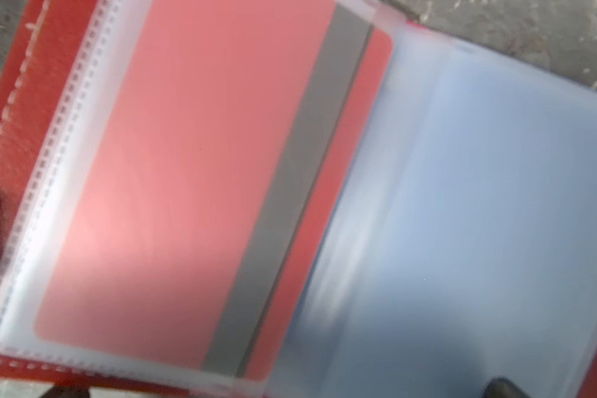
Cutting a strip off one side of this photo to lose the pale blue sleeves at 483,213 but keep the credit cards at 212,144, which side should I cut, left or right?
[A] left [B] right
B
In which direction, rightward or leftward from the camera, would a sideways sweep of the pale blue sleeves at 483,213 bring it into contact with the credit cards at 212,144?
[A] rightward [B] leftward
B
